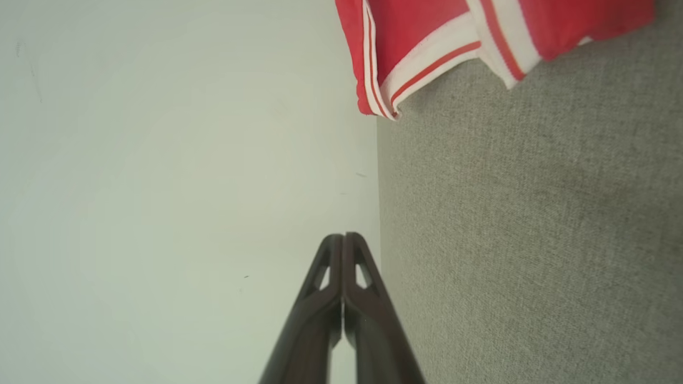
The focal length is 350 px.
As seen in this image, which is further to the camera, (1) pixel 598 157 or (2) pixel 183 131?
(2) pixel 183 131

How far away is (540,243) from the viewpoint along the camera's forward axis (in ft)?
0.687

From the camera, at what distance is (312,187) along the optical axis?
0.612 meters

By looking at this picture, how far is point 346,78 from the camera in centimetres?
56.4

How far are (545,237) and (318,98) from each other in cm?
43.4

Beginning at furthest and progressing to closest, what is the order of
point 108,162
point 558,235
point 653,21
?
point 108,162, point 558,235, point 653,21

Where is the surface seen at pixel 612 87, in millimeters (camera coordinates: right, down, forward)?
(126, -49, 161)

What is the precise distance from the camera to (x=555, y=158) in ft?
0.639

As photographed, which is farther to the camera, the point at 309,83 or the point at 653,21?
the point at 309,83

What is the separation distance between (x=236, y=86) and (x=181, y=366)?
0.516 m

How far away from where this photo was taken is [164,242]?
0.599 metres

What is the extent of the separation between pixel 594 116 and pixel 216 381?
0.747m

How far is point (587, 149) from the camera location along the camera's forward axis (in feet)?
0.574

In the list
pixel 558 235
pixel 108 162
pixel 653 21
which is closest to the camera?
pixel 653 21

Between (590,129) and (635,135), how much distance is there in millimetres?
23

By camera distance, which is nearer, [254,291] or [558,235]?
[558,235]

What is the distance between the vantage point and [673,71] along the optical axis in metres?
0.135

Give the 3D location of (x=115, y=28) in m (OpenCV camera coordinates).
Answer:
(-0.303, -0.218, 0.500)

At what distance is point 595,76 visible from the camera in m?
0.169

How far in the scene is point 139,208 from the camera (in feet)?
1.895

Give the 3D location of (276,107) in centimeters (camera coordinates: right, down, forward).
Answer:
(-10.1, -12.9, 56.6)

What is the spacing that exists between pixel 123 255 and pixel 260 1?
45.1 centimetres

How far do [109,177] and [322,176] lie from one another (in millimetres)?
325
